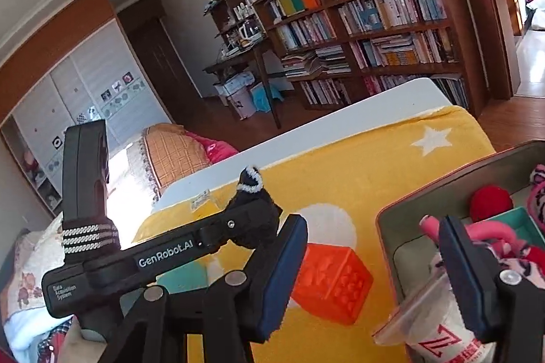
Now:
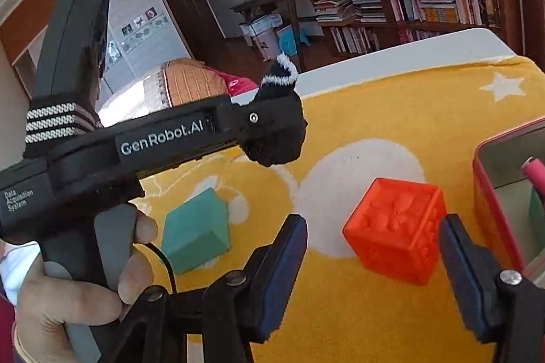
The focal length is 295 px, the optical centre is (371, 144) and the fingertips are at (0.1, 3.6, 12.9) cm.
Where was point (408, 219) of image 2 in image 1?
[326, 276]
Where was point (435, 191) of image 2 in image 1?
[347, 252]
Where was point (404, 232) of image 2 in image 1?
[323, 287]
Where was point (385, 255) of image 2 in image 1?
[314, 304]
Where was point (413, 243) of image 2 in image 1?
[328, 295]
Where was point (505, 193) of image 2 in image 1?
[415, 246]
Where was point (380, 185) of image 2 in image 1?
[309, 249]
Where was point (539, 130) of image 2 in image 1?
[442, 186]
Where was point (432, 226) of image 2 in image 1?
[348, 279]
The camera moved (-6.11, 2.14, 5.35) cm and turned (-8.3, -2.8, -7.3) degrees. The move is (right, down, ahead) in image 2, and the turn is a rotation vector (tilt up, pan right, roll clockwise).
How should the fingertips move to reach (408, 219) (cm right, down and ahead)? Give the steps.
In image 1: (326, 276)
Lens distortion: too large to triangulate
Depth by eye ≈ 18.2 cm
Right of the camera ≈ 2.4 cm
Down from the camera ≈ 4.8 cm
From the fingertips = (right, down, depth) - fingertips = (2.4, 4.8, 18.2) - (0.1, 3.6, 12.9) = (2.3, 1.2, 5.3) cm
Between the fingers? no
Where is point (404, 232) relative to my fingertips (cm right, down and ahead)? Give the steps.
In image 1: (323, 287)
Lens distortion: too large to triangulate
Depth by eye ≈ 17.4 cm
Right of the camera ≈ 2.0 cm
Down from the camera ≈ 5.4 cm
From the fingertips = (right, down, depth) - fingertips = (2.0, 5.4, 17.4) - (0.1, 3.6, 12.9) = (1.9, 1.8, 4.5) cm
Between the fingers? no
